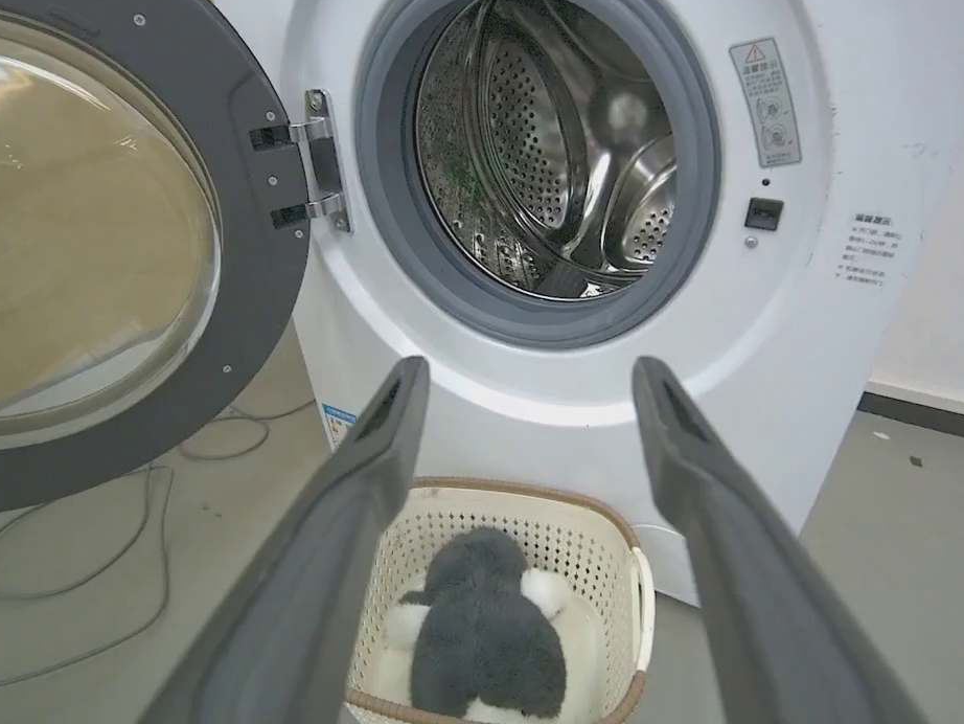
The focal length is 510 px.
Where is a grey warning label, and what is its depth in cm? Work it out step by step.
Pixel: (757, 61)
Edge pixels: (752, 41), (785, 165)
Apparent size = √((785 - 752)² + (165 - 41)²) = 128 px
True size ≈ 8.1 cm
Distance = focal length × true size / apparent size = 510 × 8.1 / 128 = 32.3 cm
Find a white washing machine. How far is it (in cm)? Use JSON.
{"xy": [576, 171], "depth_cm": 78.9}
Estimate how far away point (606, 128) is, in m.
0.743
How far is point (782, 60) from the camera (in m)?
0.311
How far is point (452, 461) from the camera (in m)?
0.637
